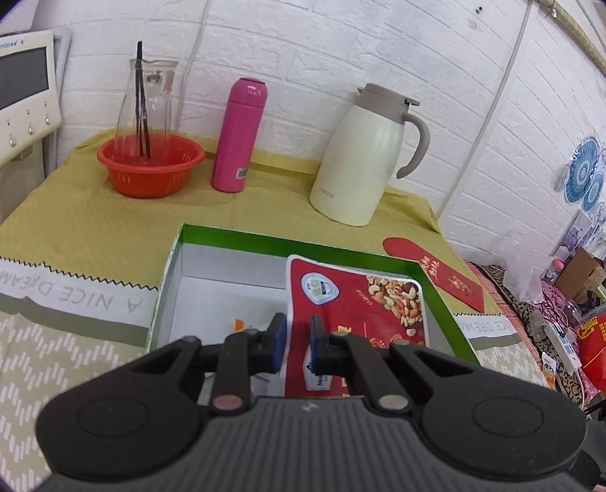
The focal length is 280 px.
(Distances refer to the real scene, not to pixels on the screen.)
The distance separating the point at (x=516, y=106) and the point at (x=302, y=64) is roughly 0.576 metres.
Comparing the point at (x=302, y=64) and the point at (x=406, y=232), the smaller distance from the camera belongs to the point at (x=302, y=64).
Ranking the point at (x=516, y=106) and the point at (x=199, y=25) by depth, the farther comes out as the point at (x=516, y=106).
